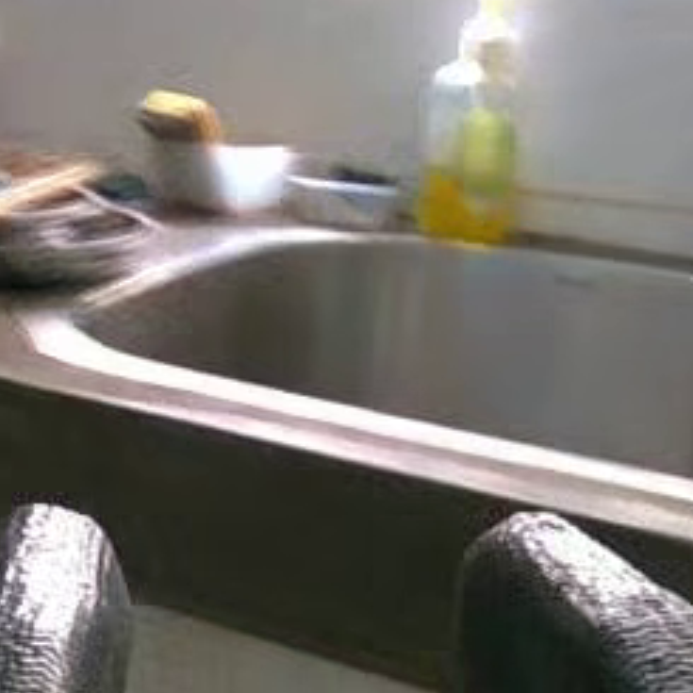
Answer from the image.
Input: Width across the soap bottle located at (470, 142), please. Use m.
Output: 0.064 m
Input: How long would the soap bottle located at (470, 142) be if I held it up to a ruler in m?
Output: 0.167 m
